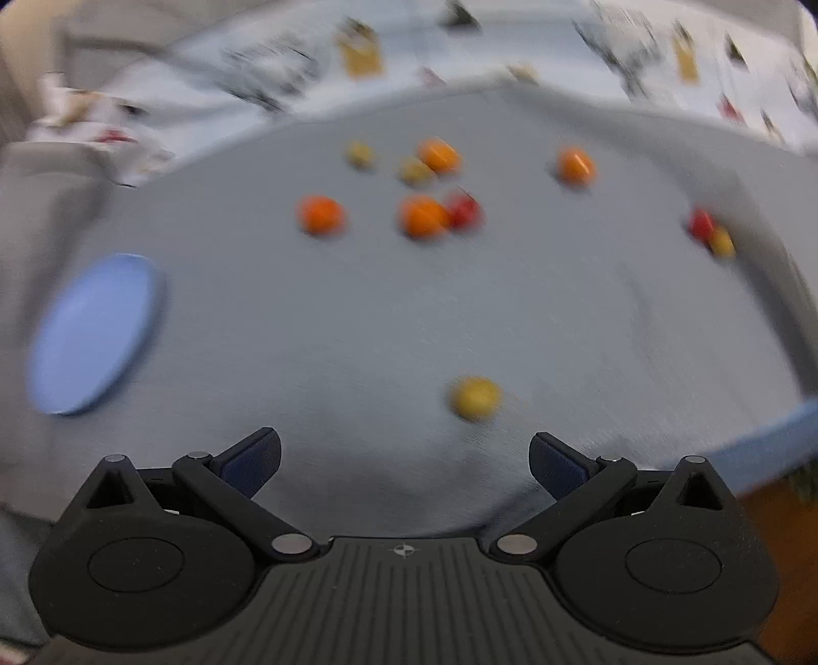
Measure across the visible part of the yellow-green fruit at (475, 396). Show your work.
Actual span ≈ 2.8 cm
Endpoints: (475, 376), (475, 422)
Span in pixels = 422 - 376 = 46 px
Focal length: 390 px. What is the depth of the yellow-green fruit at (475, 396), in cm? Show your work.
Depth = focal length × actual span / span in pixels = 390 × 2.8 / 46 = 23.7 cm
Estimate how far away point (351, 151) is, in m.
0.387
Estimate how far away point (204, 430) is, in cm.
25.3
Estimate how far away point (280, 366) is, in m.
0.275
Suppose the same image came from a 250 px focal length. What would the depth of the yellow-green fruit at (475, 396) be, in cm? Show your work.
Depth = focal length × actual span / span in pixels = 250 × 2.8 / 46 = 15.2 cm
